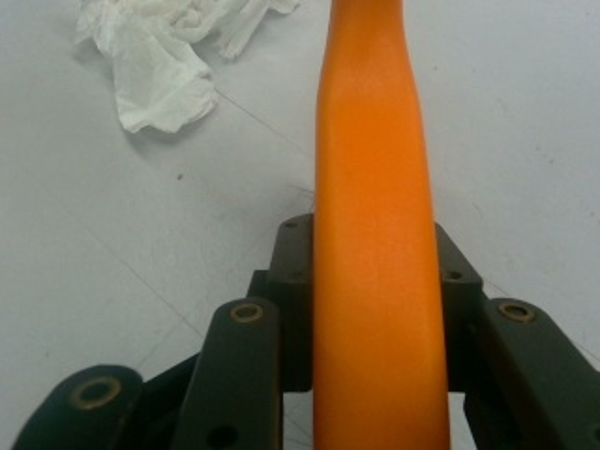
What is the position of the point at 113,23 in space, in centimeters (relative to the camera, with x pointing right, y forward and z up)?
(-9.0, 20.1, 9.8)

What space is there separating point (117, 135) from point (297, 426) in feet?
0.523

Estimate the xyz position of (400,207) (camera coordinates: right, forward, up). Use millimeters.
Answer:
(19, 77, 3)

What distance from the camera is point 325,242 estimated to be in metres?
0.077

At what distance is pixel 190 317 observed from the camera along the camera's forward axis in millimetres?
170

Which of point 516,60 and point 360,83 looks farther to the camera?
point 516,60

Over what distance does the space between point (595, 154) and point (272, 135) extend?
0.511 feet

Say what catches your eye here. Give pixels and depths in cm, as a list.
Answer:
- orange-handled brush [374, 141]: 8.2 cm

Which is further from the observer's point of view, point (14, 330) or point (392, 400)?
point (14, 330)

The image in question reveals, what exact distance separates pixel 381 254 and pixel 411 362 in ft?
0.064

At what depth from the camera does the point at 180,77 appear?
0.218 metres

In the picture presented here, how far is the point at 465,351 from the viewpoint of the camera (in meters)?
0.075

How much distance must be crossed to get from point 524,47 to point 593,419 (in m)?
0.222

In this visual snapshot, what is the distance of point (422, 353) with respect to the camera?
67 mm

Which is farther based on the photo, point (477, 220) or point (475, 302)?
point (477, 220)

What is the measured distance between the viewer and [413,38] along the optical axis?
22.1 cm

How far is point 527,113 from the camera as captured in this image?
0.198 meters

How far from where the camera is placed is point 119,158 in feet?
0.662
